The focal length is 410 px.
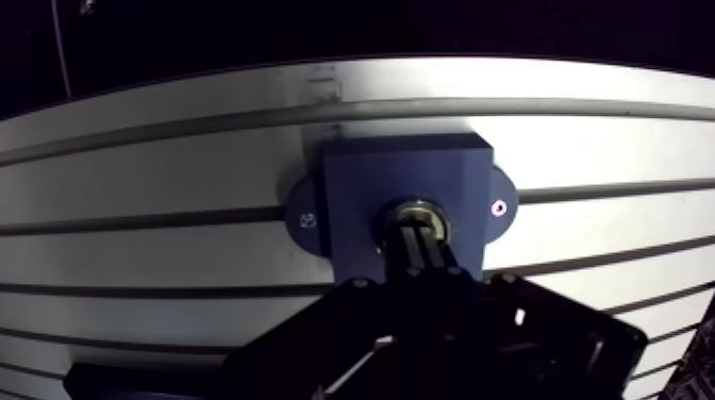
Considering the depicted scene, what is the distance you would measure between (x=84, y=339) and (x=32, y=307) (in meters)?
0.05

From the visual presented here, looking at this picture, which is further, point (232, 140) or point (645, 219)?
point (645, 219)

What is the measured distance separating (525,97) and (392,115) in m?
0.07

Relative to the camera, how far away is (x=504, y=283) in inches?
5.02

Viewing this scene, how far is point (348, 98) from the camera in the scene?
18.3 cm

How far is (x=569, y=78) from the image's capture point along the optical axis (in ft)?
0.58

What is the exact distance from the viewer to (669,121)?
0.18m

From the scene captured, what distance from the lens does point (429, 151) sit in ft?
0.56

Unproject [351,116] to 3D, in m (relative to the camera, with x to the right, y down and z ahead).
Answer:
(0.004, -0.042, 0.191)

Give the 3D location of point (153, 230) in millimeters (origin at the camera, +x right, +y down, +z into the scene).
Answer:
(-106, 15, 212)

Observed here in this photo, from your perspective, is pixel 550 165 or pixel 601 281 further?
pixel 601 281

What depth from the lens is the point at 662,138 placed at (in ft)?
0.62

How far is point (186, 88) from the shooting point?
179 millimetres

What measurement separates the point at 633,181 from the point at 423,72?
14.8 cm

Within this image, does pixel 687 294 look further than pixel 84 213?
Yes

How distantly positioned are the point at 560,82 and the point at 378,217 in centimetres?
11.5

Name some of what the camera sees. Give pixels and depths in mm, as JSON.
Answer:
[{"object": "blue housing", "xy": [363, 197], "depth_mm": 178}, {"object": "metal bearing", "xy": [416, 205], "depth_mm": 175}]

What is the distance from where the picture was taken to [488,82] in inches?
7.05
